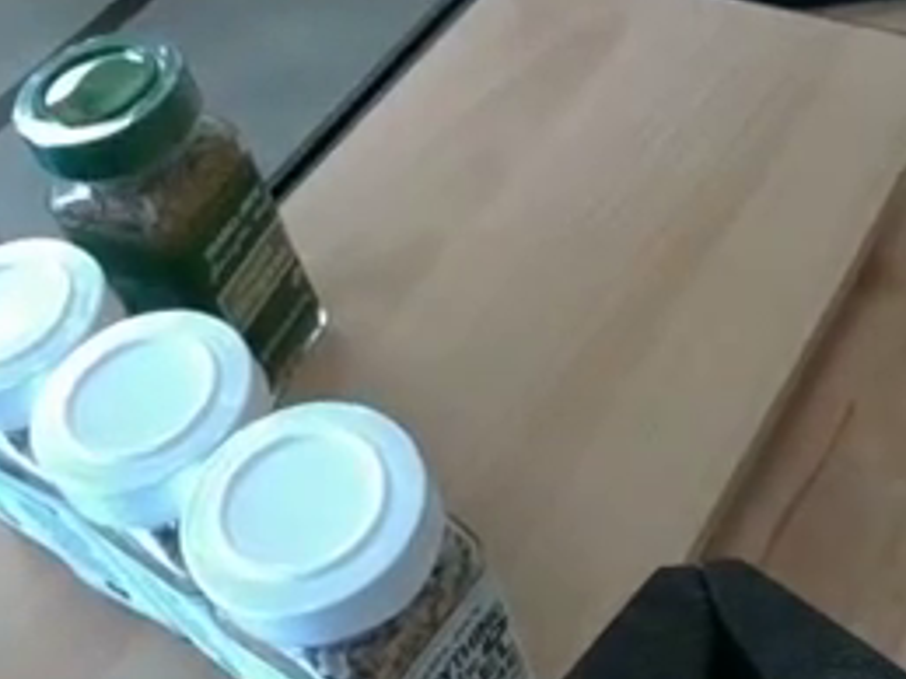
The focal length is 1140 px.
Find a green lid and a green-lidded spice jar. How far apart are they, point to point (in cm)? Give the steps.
Green lid: pixel (106, 110), depth ≈ 27.6 cm
Green-lidded spice jar: pixel (162, 201), depth ≈ 29.0 cm
Difference in the image plane ≈ 2.2 cm
Depth difference = 29.0 − 27.6 = 1.4 cm
Total distance = √(difference in the image plane² + depth difference²) = √(2.2² + 1.4²) = 2.6 cm
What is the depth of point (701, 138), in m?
0.40
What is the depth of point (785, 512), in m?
0.36
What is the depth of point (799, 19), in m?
0.44
